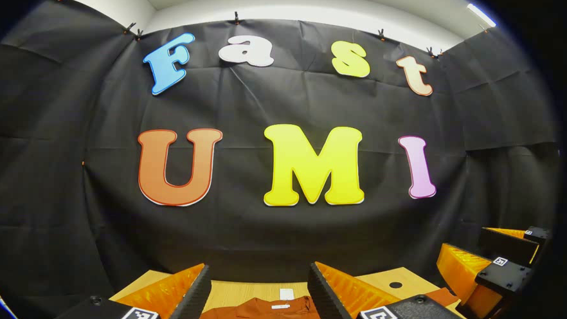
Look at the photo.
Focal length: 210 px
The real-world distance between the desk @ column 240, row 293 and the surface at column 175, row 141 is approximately 65.5 centimeters.
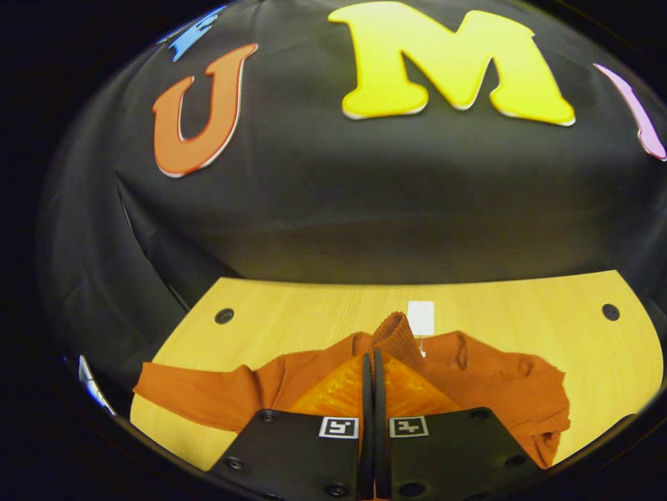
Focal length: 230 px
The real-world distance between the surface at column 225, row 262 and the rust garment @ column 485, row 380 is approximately 60.0 centimeters.
